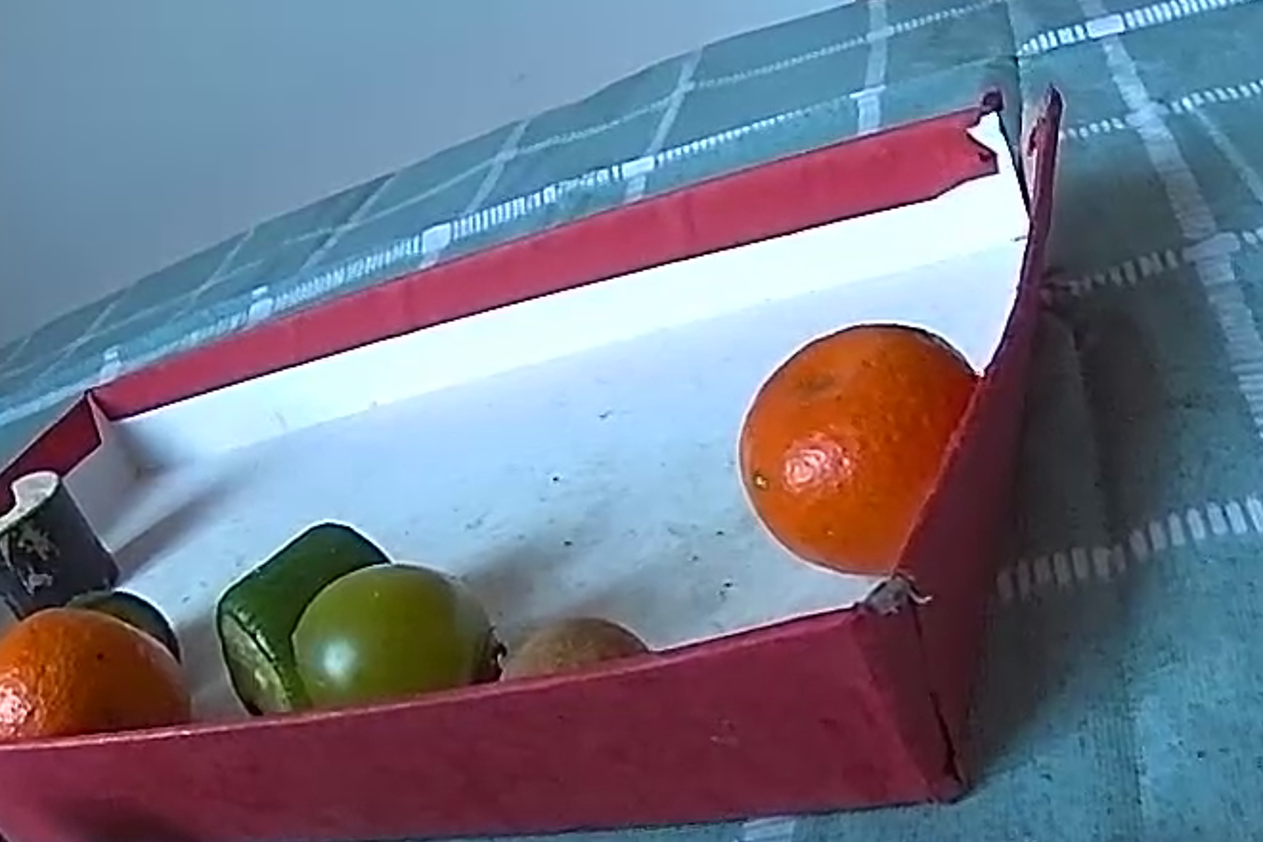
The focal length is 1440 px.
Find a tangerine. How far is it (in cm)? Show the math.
Position in the image: (856, 423)
Edges: (792, 551), (897, 325)
Size in pixels = sqrt((897 - 792)^2 + (551 - 325)^2) = 249 px
Physical size ≈ 4.2 cm
Distance from the camera = focal length * physical size / size in pixels = 1440 * 4.2 / 249 = 24.3 cm
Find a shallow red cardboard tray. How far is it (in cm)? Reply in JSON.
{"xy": [833, 709], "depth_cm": 18.8}
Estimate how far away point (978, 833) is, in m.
0.188
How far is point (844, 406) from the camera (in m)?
0.233
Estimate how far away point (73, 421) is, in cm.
44.4
